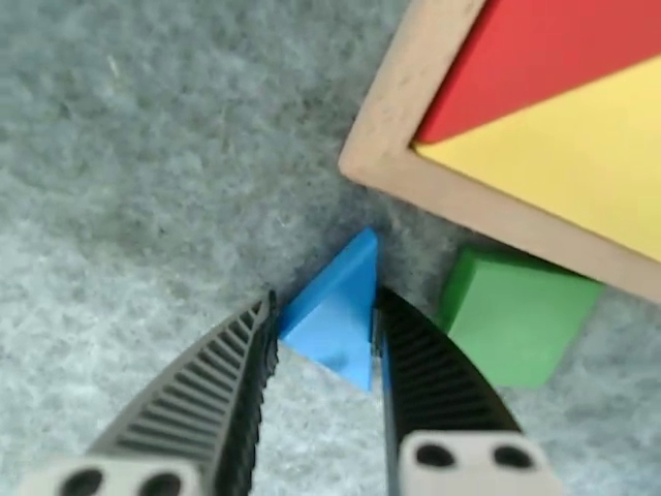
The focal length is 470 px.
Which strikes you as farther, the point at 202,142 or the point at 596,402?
the point at 596,402

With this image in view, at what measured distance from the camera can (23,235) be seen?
4.10 inches

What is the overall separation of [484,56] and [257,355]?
74 millimetres

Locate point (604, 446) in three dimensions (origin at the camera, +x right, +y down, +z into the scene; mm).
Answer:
(93, 67, 158)

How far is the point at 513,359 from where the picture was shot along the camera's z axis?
0.122 meters

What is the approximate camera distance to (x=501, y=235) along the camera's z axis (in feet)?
0.339

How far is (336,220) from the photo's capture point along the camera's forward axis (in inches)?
4.28

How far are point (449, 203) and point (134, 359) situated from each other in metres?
0.089

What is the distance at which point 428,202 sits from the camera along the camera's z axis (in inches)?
3.86

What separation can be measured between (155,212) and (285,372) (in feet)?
0.185

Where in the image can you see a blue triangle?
(336, 315)

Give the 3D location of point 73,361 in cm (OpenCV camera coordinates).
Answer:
(-6.6, 2.9, 12.2)

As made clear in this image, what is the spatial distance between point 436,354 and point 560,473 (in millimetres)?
104

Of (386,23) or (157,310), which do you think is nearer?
(386,23)

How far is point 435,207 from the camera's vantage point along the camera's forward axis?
99 mm

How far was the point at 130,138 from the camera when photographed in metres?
0.096

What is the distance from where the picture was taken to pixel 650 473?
0.169 metres

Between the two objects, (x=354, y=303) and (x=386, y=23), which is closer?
(x=386, y=23)
